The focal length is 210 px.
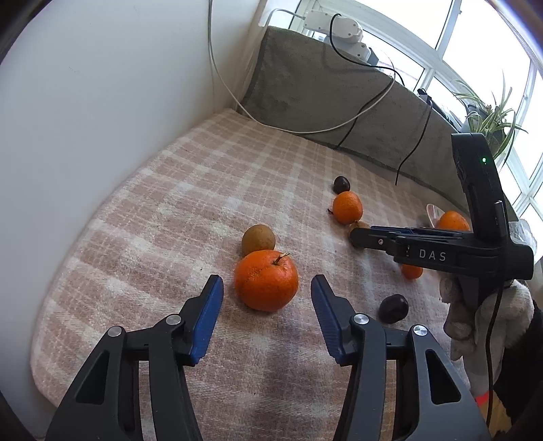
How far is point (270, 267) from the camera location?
12.1cm

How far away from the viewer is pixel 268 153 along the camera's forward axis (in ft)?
0.939

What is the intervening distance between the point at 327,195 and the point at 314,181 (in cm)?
2.6

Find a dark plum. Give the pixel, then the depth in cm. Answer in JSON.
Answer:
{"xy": [394, 308], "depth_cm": 14.4}

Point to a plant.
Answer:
[488, 119]

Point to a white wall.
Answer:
[101, 102]

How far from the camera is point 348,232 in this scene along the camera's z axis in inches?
8.63

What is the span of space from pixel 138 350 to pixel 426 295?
0.277m

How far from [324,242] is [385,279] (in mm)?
79

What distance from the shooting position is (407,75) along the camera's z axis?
0.732 metres

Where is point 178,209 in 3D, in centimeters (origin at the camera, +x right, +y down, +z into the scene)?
(-7.7, -1.4, 16.8)

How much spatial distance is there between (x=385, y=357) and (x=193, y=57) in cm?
30.3

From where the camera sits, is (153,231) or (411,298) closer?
(153,231)

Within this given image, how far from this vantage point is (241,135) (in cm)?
30.0

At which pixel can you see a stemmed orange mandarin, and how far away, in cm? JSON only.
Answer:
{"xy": [266, 284], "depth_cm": 11.5}

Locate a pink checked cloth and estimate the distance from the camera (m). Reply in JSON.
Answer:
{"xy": [189, 190], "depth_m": 0.188}

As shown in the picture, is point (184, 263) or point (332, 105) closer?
point (184, 263)

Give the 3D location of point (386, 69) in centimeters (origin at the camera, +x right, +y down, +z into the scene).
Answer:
(22.3, -29.2, 25.9)

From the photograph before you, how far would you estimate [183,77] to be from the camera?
0.184m

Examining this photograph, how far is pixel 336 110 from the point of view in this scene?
1.118 ft

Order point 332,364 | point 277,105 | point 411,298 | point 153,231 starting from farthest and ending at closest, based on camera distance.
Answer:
point 277,105, point 411,298, point 153,231, point 332,364

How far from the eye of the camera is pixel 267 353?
0.367 ft

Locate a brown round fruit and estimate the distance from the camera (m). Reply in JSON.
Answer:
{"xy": [258, 239], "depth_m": 0.151}
